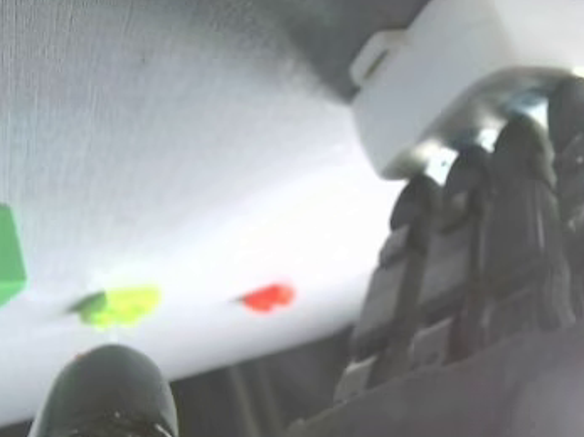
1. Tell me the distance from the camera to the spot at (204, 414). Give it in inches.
roughly 33.1 inches
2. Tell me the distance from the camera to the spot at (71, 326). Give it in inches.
roughly 14.8 inches
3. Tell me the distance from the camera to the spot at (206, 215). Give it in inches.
roughly 11.0 inches
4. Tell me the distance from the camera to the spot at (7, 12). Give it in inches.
roughly 5.3 inches
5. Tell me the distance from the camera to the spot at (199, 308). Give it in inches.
roughly 17.6 inches
